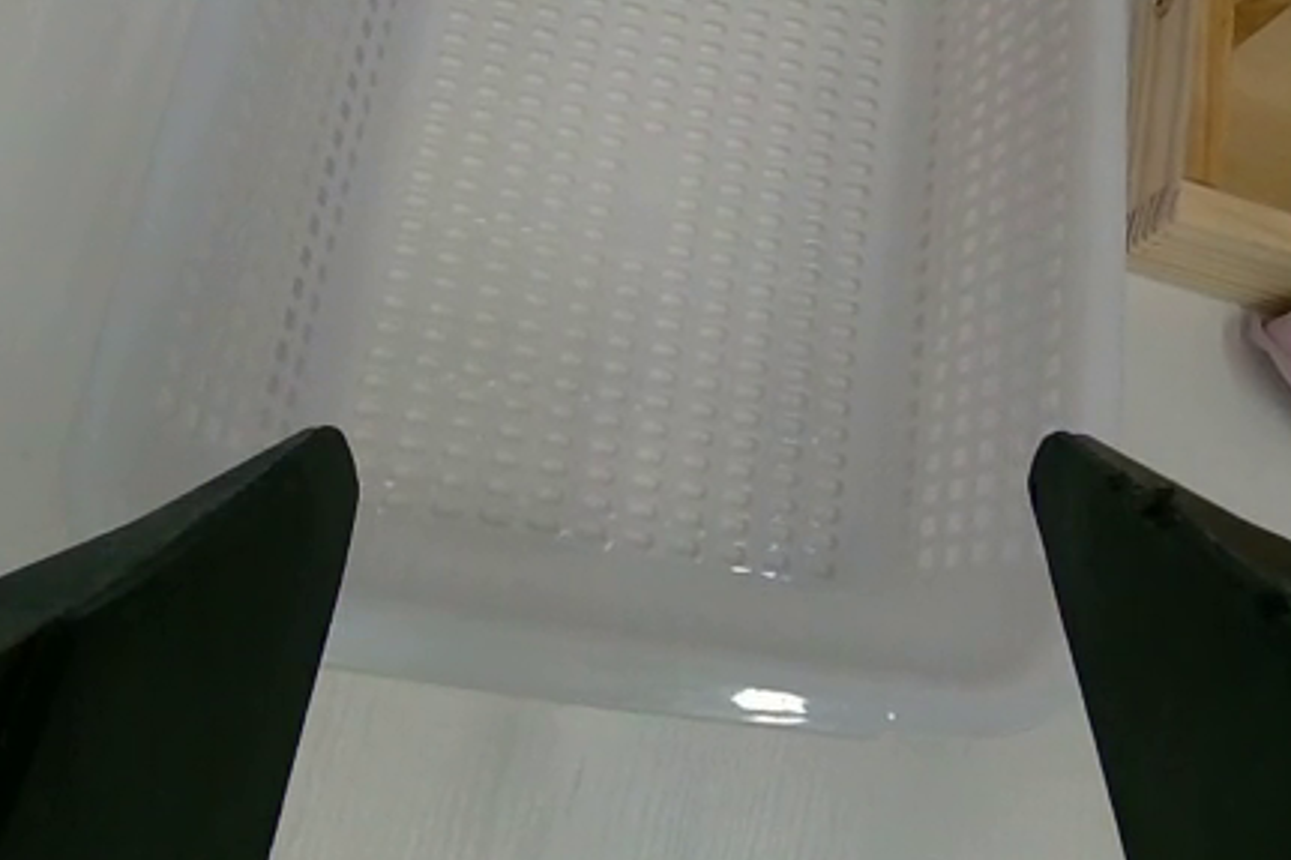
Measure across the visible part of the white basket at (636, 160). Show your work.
True span ≈ 26.4 cm
Edges: (184, 65), (1119, 246)
Apparent span = √((1119 - 184)² + (246 - 65)²) = 952 px
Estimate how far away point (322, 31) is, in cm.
36.1
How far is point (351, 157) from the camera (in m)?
0.392
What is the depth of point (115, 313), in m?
0.282
